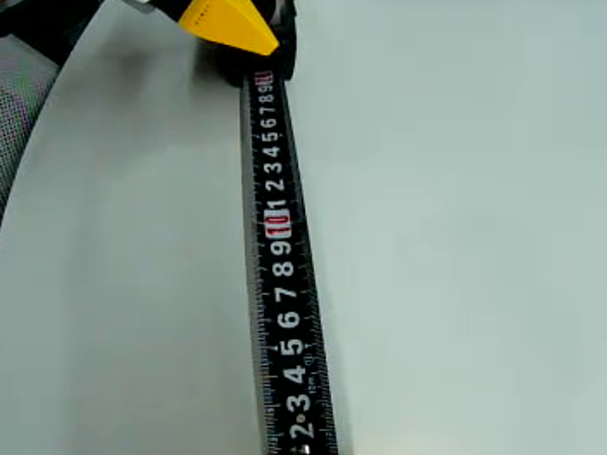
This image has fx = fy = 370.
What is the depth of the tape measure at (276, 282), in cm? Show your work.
Physical size ≈ 2.2 cm
Endpoints: (252, 286), (314, 278)
Size in the image = sqrt((314 - 252)^2 + (286 - 278)^2) = 63 px
Depth = focal length * physical size / size in the image = 370 * 2.2 / 63 = 12.9 cm
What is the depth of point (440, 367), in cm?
13.3
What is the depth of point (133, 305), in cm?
14.6
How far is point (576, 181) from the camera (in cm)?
15.7
